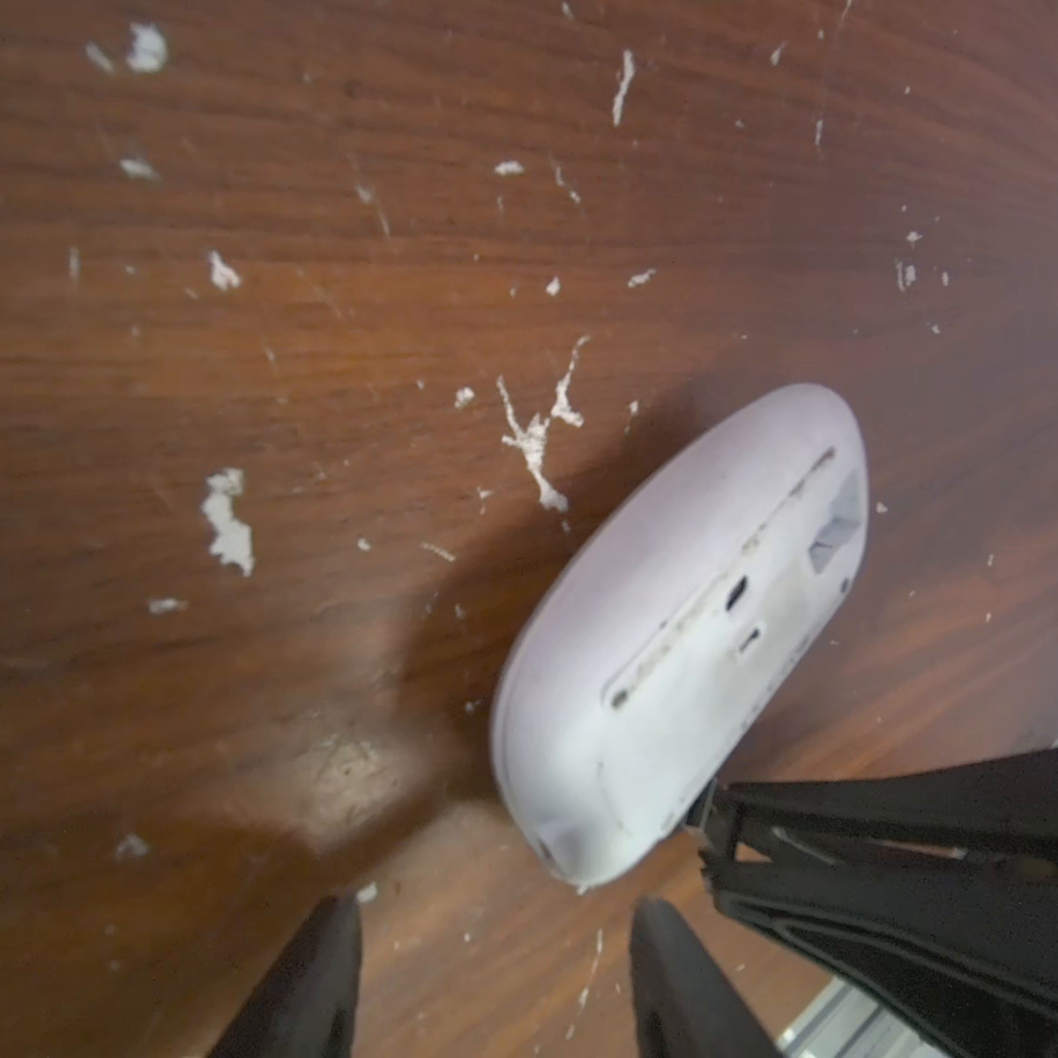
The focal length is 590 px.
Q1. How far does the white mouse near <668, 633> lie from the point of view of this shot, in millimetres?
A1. Roughly 105 millimetres from the viewpoint.

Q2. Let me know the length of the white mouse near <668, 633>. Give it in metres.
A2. Probably 0.104 metres.

